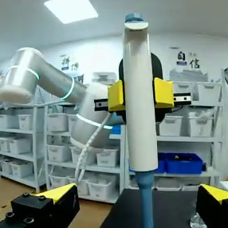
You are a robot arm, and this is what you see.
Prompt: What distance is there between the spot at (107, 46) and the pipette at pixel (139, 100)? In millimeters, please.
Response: About 2845 mm, straight-line.

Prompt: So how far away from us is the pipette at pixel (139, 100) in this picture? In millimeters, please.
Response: Roughly 130 mm.

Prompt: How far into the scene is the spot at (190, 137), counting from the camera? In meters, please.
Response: Roughly 1.742 m.

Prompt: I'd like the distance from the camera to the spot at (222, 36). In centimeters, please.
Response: The spot at (222, 36) sits about 219.4 cm away.

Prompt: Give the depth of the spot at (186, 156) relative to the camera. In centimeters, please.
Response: Depth: 207.1 cm.

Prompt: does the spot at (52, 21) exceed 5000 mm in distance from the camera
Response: nope

